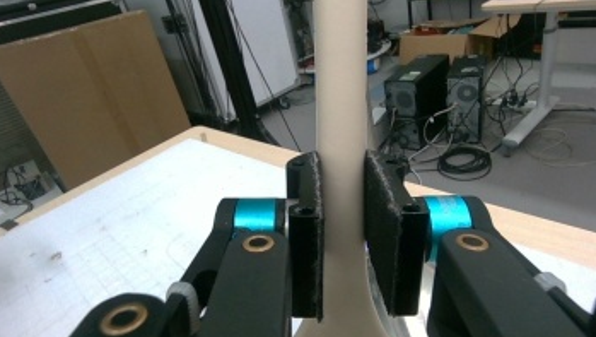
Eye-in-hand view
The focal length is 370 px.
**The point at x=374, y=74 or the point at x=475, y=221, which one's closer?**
point at x=475, y=221

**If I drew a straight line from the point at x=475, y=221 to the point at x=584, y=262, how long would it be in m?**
0.361

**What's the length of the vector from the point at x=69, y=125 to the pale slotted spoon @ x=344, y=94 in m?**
2.173

